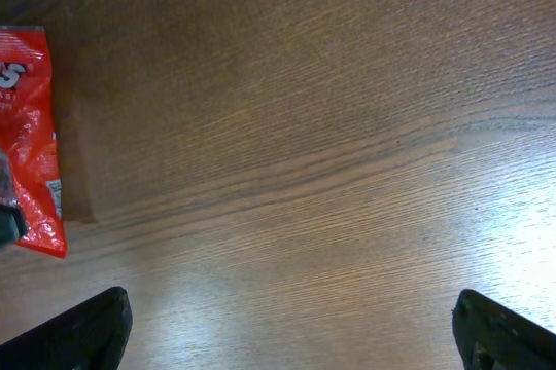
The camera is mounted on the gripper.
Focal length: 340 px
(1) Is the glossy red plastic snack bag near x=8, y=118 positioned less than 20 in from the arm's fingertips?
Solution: Yep.
